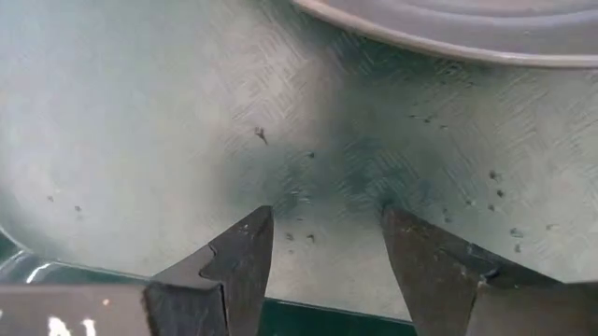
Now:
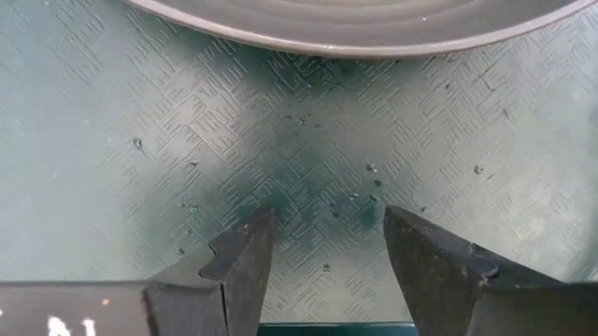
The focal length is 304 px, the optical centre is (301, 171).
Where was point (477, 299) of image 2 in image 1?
on the gripper
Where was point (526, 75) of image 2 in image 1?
out of view
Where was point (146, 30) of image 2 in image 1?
out of view
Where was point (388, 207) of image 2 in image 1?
on the gripper
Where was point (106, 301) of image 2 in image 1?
on the gripper
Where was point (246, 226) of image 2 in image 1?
on the gripper
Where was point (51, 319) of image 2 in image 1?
on the gripper
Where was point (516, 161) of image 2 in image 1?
out of view
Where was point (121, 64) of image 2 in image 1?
out of view
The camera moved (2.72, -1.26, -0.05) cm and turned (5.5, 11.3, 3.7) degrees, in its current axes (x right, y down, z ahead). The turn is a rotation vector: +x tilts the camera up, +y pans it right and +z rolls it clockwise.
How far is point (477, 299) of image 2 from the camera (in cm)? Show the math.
Match in image 1: it moves with the camera, so can't triangulate
Depth by eye ~ 5.8 cm
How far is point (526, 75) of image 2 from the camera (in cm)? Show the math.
Match in image 1: out of view, so can't triangulate
Depth by eye ~ 11.7 cm
